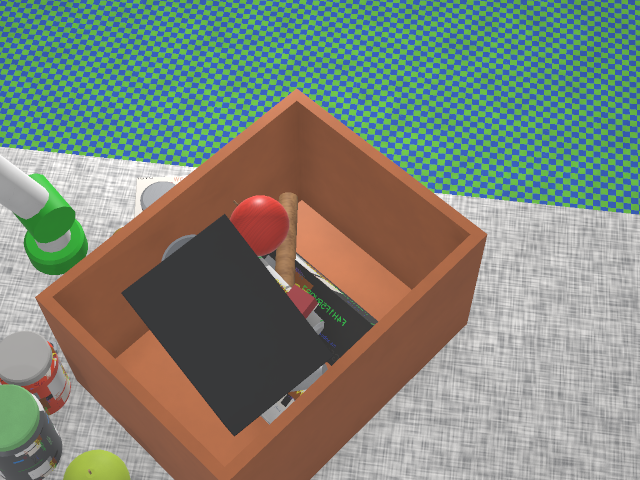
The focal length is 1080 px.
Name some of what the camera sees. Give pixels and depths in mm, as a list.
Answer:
- box (228, 324): 1086 mm

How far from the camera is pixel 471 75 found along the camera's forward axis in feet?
8.164

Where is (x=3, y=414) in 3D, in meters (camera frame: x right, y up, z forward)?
(-0.352, -0.194, 1.197)

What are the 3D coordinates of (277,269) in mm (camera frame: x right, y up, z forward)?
(-52, -36, 1312)

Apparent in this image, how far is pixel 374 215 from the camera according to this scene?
1345 mm

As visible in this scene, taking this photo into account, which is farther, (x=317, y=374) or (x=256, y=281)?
(x=317, y=374)

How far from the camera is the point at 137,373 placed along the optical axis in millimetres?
1350

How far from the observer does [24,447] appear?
1.196 m

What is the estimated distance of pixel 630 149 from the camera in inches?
93.42

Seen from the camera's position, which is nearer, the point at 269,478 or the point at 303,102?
the point at 269,478

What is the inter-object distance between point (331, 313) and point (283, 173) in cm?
20.8

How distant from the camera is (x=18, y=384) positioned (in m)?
1.239

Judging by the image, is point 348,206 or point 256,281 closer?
point 256,281

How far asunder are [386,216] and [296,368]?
11.66 inches

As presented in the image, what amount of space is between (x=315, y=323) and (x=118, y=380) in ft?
0.835

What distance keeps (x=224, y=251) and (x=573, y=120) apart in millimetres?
1511

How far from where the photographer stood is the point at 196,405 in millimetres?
1326

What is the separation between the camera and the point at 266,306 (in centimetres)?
109.4
